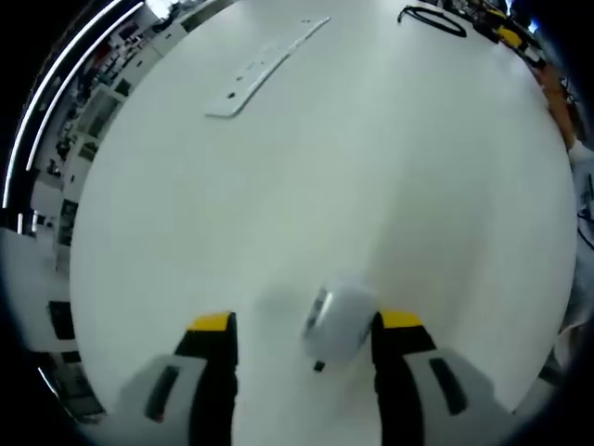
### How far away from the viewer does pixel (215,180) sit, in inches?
It's 6.8 inches away.

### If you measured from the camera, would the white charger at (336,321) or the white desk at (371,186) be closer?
Going with the white charger.

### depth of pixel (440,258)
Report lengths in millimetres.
Maybe 117 millimetres.

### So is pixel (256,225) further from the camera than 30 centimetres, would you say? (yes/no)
No.

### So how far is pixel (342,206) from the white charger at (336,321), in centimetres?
About 8.0 centimetres.

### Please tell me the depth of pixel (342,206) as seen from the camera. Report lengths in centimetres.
Looks like 14.1 centimetres.

